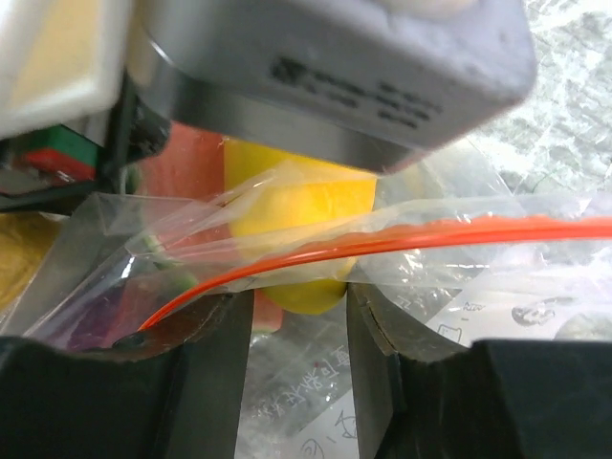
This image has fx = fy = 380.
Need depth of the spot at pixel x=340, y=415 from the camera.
~16.8 cm.
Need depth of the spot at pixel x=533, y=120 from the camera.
~19.2 cm.
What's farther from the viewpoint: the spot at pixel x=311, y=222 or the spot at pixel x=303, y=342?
The spot at pixel x=303, y=342.
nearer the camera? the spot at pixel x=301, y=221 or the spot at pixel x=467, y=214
The spot at pixel x=301, y=221.
